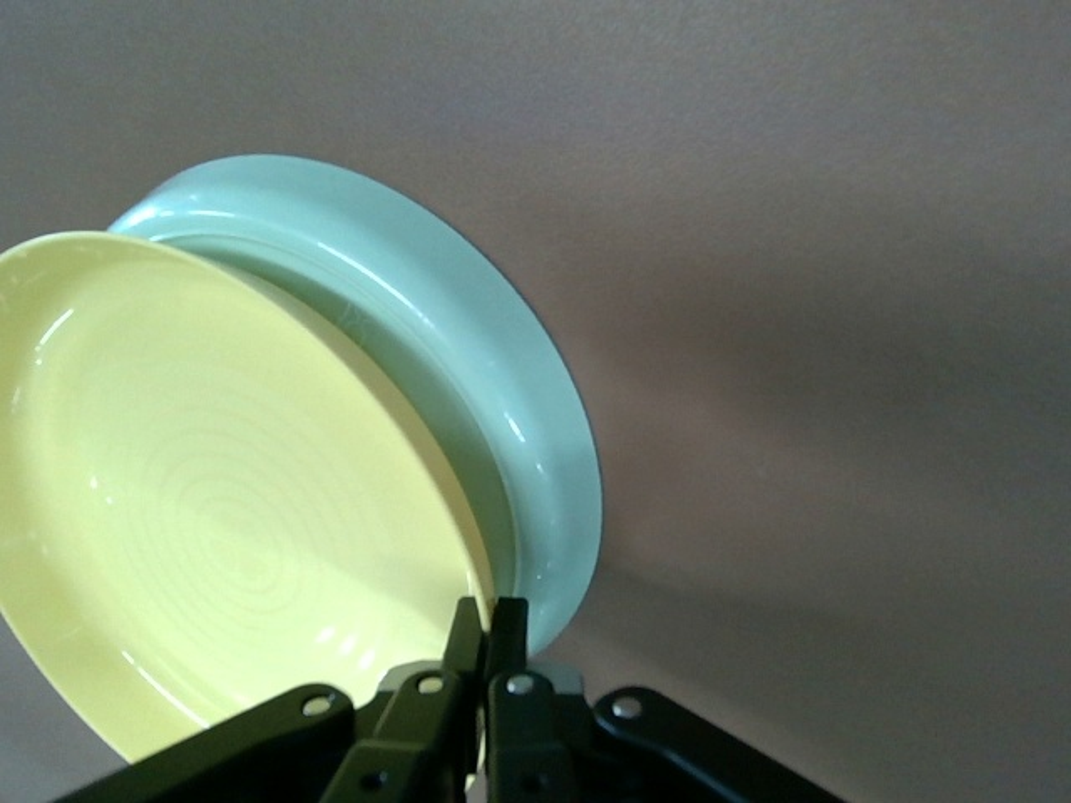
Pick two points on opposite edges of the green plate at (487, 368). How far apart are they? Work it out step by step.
Real size ≈ 14.6 cm
Opposite edges: (214, 161), (599, 544)
Size in pixels = sqrt((599 - 214)^2 + (544 - 161)^2) = 543 px
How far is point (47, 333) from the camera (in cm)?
17.0
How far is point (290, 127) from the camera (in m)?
0.164
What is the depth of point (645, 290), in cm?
15.0
